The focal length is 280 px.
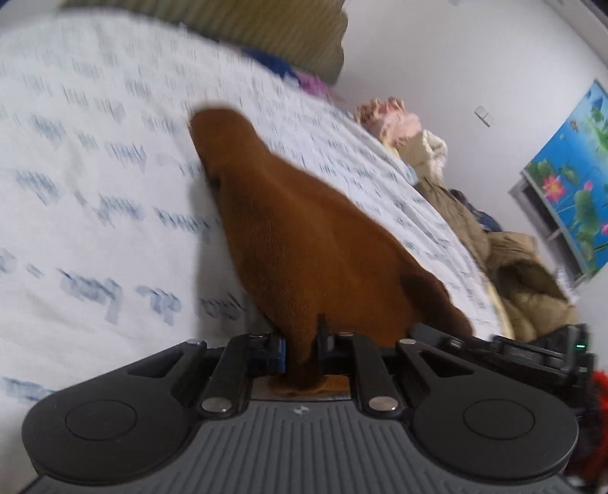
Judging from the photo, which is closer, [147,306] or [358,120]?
[147,306]

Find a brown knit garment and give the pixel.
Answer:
(304, 243)

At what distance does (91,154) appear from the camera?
166 mm

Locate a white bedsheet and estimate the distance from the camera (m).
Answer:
(95, 213), 0.146 m

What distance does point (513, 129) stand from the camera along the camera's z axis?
1.63 metres

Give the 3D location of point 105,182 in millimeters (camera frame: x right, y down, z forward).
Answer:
(-138, -49, 164)

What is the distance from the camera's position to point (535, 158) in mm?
1595

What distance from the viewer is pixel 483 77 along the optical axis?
1601 millimetres

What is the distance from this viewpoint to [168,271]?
157 millimetres

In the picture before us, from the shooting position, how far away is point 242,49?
107.0 cm

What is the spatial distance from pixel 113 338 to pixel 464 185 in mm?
2412

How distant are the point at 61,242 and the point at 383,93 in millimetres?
2490

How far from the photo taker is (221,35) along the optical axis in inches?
42.00

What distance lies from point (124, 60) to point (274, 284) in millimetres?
385

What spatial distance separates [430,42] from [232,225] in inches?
100.16

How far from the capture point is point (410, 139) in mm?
1022

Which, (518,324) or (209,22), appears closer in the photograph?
(518,324)

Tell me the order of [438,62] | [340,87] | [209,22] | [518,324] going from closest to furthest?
1. [518,324]
2. [209,22]
3. [438,62]
4. [340,87]

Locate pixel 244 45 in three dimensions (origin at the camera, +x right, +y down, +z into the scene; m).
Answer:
(-0.298, -1.112, 1.219)
